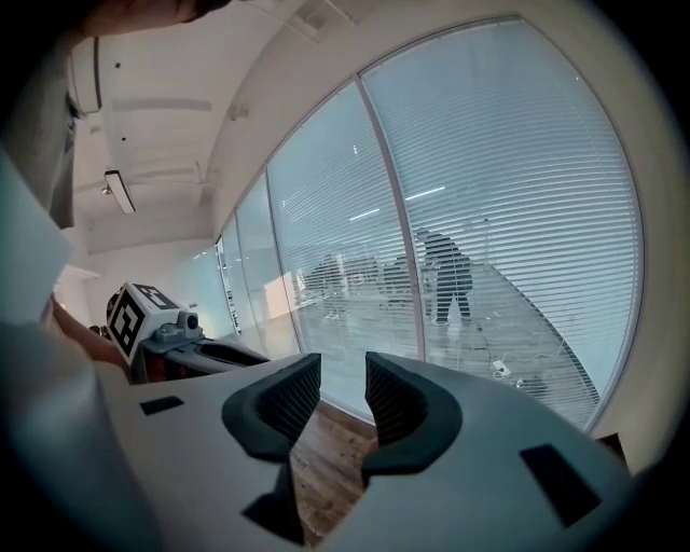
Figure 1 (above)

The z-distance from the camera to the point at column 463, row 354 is five hundred eighty-five millimetres.
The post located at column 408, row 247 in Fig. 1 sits six hundred eighty-four millimetres from the camera.
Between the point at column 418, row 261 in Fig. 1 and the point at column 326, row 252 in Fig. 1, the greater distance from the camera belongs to the point at column 326, row 252 in Fig. 1.
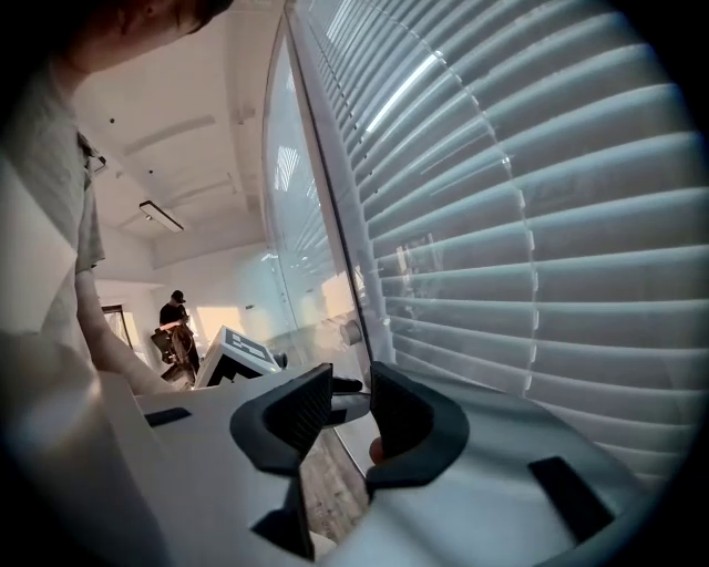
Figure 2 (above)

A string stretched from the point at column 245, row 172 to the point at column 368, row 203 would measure three thousand four hundred seventy millimetres.
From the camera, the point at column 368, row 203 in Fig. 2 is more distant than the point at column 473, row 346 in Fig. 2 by seventy-seven millimetres.
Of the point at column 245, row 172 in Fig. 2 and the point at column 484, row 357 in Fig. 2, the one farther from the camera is the point at column 245, row 172 in Fig. 2.
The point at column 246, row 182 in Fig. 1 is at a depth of one thousand six hundred sixty-six millimetres.
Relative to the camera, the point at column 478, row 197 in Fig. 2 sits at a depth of ninety-two millimetres.
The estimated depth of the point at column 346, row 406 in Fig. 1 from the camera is one thousand one hundred seventy-two millimetres.
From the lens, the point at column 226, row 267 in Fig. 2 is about three thousand four hundred fifty-four millimetres away.
